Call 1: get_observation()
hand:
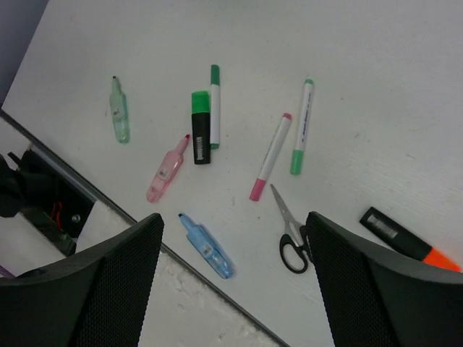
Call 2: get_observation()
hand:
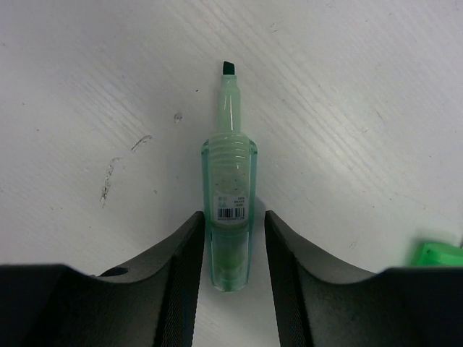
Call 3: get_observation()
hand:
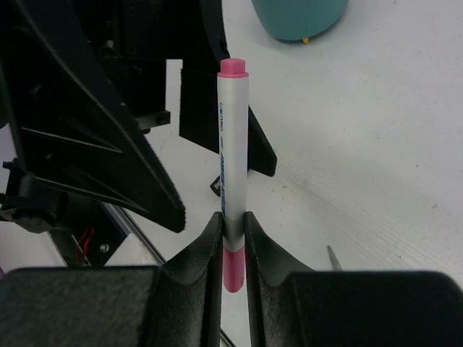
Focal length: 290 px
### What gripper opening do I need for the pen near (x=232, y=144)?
1.2cm

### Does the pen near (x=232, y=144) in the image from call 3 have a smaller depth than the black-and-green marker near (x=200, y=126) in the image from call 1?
Yes

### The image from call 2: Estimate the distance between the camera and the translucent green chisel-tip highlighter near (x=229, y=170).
13.4cm

